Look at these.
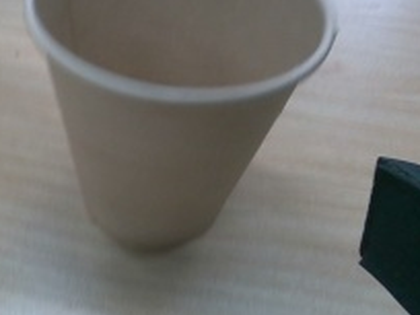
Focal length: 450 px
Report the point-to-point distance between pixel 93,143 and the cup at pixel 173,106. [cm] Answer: Roughly 3.1 cm in a straight line.
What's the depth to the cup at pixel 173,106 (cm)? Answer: 9.1 cm.
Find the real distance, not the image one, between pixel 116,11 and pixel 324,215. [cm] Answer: I get 10.6 cm.
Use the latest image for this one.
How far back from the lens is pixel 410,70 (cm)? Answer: 24.4 cm, roughly.
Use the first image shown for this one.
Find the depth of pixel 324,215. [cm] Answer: It's 17.9 cm away.
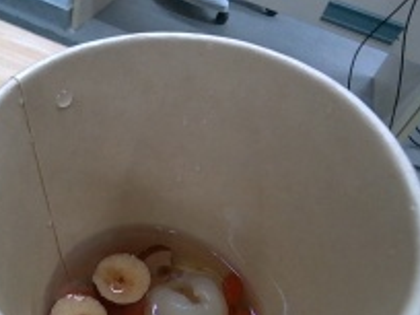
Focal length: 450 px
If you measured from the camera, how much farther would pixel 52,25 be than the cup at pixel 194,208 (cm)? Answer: Looks like 143.5 cm.
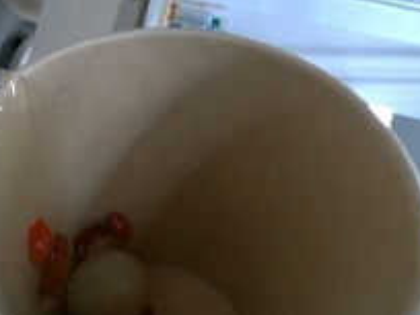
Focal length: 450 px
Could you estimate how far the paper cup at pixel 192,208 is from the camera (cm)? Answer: That's 13.5 cm.
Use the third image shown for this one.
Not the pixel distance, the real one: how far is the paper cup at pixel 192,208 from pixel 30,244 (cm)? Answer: Best guess: 5.4 cm.
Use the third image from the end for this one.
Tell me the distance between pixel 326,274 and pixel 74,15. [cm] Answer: Roughly 12.0 cm in a straight line.
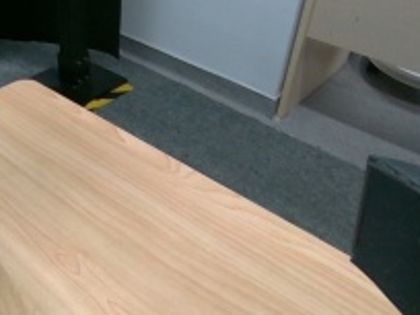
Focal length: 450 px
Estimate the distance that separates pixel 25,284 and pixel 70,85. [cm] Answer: approx 145.1 cm
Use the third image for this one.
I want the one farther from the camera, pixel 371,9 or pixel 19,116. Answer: It would be pixel 371,9.
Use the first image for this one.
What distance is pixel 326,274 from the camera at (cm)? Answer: Pixel 326,274 sits about 16.3 cm away.
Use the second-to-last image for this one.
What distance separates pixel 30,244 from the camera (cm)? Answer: About 9.3 cm from the camera.
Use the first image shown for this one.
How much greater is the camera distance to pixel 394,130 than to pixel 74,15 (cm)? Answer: Around 8.3 cm deeper.
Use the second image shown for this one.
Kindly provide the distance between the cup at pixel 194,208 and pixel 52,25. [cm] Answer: I get 162.5 cm.
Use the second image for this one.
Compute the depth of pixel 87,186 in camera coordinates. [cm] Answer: That's 11.3 cm.
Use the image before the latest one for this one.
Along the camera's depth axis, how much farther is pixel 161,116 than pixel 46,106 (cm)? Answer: 2.3 cm, approximately.
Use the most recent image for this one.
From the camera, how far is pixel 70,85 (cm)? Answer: 171.3 cm, roughly.
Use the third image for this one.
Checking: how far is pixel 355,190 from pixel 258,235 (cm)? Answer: roughly 3.7 cm
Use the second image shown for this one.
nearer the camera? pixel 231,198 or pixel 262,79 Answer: Pixel 262,79 is closer to the camera.
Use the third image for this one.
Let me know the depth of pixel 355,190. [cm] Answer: Looks like 9.1 cm.
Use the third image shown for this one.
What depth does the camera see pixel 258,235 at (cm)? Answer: It's about 12.1 cm away.
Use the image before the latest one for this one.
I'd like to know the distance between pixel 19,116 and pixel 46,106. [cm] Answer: Close to 0.7 cm.
